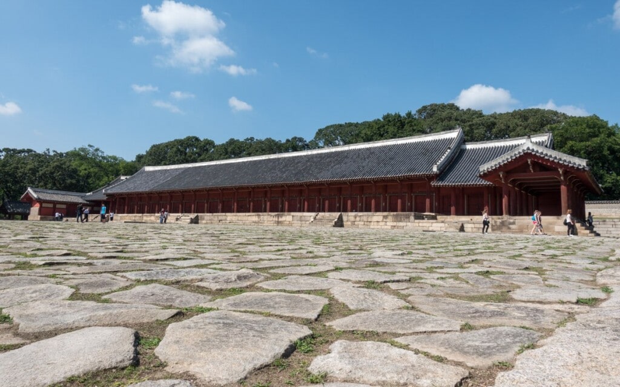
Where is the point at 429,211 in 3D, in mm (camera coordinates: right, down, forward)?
(7729, 1155, 25312)

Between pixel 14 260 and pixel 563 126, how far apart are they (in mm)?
49484

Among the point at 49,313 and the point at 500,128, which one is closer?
the point at 49,313

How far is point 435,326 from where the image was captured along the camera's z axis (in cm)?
207

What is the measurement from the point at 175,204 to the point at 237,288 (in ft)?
123

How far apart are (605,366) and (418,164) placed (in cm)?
2556

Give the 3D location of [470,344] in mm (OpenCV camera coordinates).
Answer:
(741, 699, 1812)

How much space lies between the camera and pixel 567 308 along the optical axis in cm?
254

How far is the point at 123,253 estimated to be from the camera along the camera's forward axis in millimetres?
5320

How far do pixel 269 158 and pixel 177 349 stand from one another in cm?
3632

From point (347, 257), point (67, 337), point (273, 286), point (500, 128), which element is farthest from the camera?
point (500, 128)

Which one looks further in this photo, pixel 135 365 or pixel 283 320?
pixel 283 320

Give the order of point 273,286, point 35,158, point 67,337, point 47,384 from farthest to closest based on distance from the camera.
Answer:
1. point 35,158
2. point 273,286
3. point 67,337
4. point 47,384

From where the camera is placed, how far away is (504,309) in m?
2.50

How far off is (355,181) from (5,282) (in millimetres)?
24945

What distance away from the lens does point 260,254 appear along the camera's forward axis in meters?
5.58

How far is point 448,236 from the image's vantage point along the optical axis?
14406mm

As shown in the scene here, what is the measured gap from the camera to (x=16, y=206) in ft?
159

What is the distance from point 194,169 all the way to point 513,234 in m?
32.1

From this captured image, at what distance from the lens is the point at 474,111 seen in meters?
55.2

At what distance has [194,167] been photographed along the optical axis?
4181 centimetres

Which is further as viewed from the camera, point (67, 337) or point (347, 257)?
point (347, 257)

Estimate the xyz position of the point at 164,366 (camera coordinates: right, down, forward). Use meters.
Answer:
(-0.56, 0.67, 1.50)
